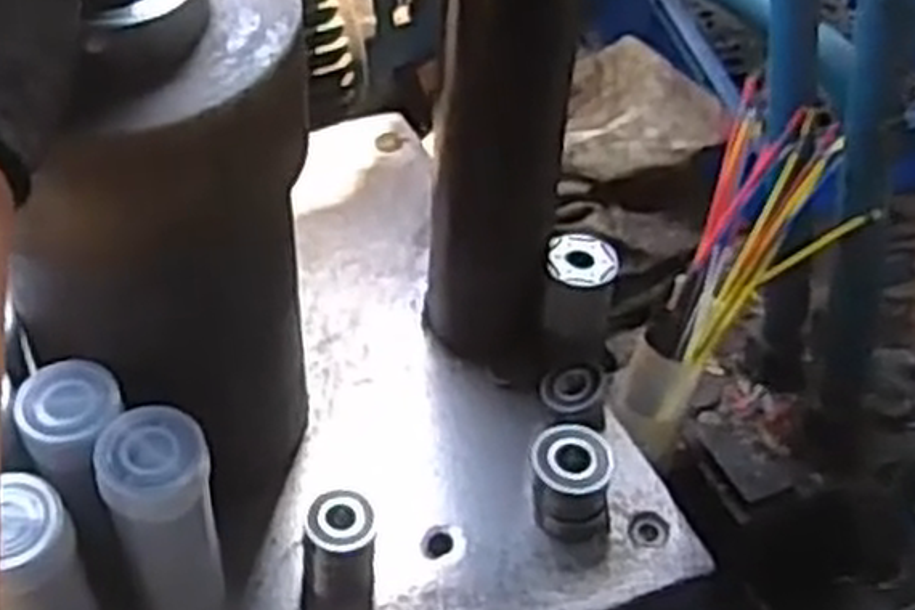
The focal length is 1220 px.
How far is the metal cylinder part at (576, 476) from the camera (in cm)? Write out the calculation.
Opposite edges: (571, 424), (571, 542)
True span ≈ 5.8 cm
Apparent span = 542 - 424 = 118 px
Distance from the camera = focal length * true span / apparent span = 1220 * 5.8 / 118 = 60.0 cm
